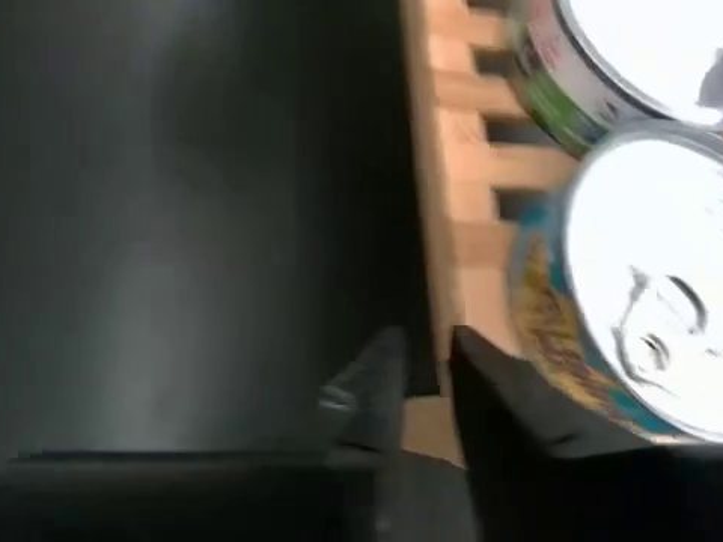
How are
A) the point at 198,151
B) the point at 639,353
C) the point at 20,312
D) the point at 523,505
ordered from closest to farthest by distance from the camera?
the point at 523,505
the point at 639,353
the point at 20,312
the point at 198,151

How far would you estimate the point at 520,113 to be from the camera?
163 mm

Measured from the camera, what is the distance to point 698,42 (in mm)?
146

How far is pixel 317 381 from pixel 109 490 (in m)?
0.259

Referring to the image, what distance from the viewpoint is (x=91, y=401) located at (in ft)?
0.866

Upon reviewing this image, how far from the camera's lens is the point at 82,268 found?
0.924 ft

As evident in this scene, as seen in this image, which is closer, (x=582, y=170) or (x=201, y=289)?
(x=582, y=170)

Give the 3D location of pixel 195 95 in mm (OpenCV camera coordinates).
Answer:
(-108, -114, 325)

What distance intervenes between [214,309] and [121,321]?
0.049m

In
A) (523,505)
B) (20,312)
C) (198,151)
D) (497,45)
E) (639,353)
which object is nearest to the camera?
(523,505)

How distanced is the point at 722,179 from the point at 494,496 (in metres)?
0.117

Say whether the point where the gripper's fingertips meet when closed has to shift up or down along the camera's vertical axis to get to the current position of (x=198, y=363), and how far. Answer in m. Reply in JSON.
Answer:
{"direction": "down", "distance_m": 0.034}

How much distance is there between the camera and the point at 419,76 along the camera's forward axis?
170 millimetres

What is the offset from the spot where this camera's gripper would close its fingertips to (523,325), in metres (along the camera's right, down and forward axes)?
(0.029, -0.003, 0.027)

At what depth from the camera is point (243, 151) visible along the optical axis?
322mm

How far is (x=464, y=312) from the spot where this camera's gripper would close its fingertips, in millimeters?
37

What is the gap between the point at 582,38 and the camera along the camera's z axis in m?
0.135

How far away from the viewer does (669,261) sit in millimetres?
122

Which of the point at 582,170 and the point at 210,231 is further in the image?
the point at 210,231

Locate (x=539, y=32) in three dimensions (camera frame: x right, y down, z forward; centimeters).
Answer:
(5.5, -7.4, 14.8)

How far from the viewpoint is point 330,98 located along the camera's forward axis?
0.346 meters

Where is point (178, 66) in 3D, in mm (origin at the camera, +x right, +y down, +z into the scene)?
(-120, -134, 328)

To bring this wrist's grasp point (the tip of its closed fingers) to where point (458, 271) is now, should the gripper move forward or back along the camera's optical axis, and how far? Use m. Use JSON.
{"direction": "forward", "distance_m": 0.037}

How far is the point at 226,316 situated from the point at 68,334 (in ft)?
0.267

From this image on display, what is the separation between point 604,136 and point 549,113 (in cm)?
1.9

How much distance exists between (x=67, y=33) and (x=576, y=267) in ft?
1.129
